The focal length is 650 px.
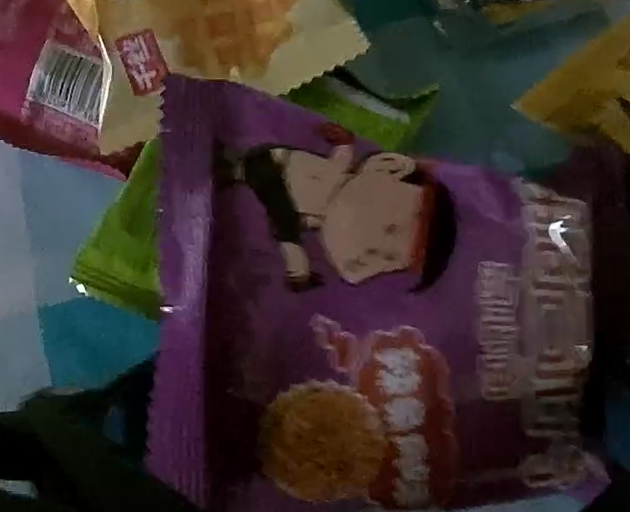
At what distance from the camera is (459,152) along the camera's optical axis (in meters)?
0.17

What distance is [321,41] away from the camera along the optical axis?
0.15 meters

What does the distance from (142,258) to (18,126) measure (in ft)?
0.18

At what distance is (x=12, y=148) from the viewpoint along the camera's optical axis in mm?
176

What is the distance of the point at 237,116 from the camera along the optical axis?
11.5 cm

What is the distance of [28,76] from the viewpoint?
15.9cm

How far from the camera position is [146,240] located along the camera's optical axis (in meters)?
0.15

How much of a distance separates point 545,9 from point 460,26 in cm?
2.7

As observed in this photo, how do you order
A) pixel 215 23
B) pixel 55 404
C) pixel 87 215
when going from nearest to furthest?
pixel 55 404
pixel 215 23
pixel 87 215

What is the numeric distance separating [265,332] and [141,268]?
0.05m

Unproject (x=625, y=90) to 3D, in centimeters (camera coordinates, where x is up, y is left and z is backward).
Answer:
(4.5, -8.4, -15.9)

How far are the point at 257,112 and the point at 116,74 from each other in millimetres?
50

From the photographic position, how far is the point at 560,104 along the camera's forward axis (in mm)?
161

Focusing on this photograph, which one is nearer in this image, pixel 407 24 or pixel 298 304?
pixel 298 304

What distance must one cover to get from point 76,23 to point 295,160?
85 millimetres

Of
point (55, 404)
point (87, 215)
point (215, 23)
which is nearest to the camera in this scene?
point (55, 404)

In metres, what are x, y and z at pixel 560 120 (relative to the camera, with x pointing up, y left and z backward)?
(0.036, -0.065, -0.161)

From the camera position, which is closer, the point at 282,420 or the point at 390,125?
the point at 282,420

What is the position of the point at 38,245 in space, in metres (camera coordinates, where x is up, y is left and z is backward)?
(0.002, 0.077, -0.168)

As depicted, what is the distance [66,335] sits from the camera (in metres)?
0.16

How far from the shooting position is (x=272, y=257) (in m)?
0.11

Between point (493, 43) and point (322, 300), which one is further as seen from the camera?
point (493, 43)

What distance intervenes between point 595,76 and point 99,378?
15.7 cm
